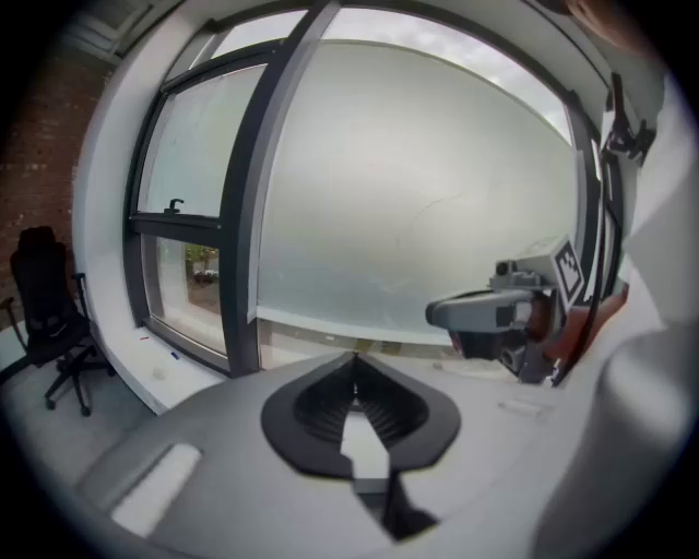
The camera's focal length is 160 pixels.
What's the depth to the point at <215, 179>?
50.9 cm.
depth of the point at <383, 293>
62.3 cm.
The point at <395, 238> — depth?
57.6 cm.
What's the camera's distance to the point at <387, 248>?
58.5 cm.
camera to the point at <372, 207> distance pls
55.5 cm.
For this image, determine the depth of the point at <318, 307>.
64.6 cm.
What depth would a depth sensor at the camera report for the point at <447, 282>?
60.4 cm.
